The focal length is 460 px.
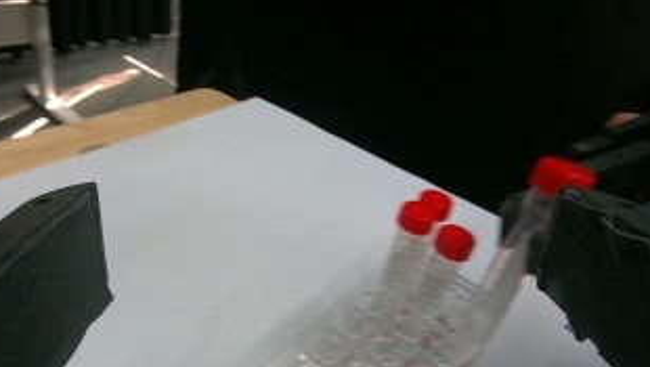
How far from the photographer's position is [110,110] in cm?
174.7

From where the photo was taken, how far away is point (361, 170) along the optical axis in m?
0.550

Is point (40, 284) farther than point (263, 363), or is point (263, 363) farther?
point (263, 363)

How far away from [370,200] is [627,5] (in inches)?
25.67

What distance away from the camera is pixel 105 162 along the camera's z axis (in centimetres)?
44.7

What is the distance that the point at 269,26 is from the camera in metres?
1.414

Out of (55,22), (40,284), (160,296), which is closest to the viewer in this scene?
(40,284)

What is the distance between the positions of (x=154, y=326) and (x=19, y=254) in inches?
10.57

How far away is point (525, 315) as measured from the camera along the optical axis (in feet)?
1.330

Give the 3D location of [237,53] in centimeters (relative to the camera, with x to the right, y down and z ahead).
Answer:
(-30.2, -45.0, 155.4)

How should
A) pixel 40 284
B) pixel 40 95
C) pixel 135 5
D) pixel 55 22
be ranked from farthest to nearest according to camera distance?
pixel 135 5 > pixel 55 22 > pixel 40 95 > pixel 40 284

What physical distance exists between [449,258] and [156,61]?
228.9 cm

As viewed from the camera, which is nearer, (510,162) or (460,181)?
(510,162)

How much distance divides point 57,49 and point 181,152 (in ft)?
6.597

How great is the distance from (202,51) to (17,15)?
658 mm

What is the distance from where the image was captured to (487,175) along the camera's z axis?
107.0 centimetres

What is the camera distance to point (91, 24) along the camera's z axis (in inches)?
84.63

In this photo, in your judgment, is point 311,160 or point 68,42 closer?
point 311,160

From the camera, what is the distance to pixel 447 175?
1134 millimetres

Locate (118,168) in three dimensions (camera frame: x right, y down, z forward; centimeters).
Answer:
(-21.0, -1.5, 44.4)

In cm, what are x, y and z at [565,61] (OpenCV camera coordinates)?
(45.3, -23.1, 91.0)

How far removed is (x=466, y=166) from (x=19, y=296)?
1.099 metres

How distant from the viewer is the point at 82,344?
0.916ft
